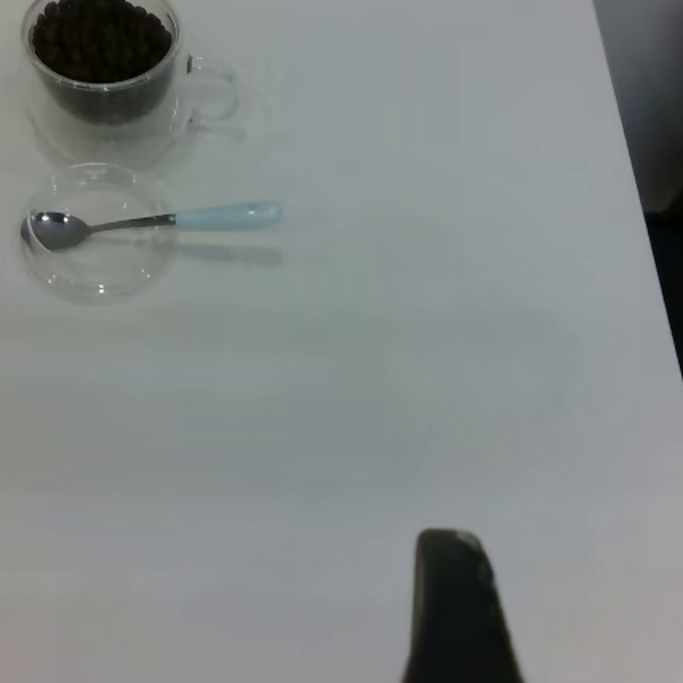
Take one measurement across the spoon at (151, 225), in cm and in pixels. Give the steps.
Physical span ~ 14.5 cm
Endpoints: (21, 232), (275, 220)
Span in pixels = sqrt((275 - 21)**2 + (232 - 220)**2) = 254 px
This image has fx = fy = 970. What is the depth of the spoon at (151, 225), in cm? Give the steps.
Distance from the camera = focal length * physical span / span in pixels = 970 * 14.5 / 254 = 55.4 cm
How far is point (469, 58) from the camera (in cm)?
64.8
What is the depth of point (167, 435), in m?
0.498
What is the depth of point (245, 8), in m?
0.658
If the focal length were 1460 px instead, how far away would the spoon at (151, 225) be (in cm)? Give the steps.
Distance from the camera = focal length * physical span / span in pixels = 1460 * 14.5 / 254 = 83.3 cm
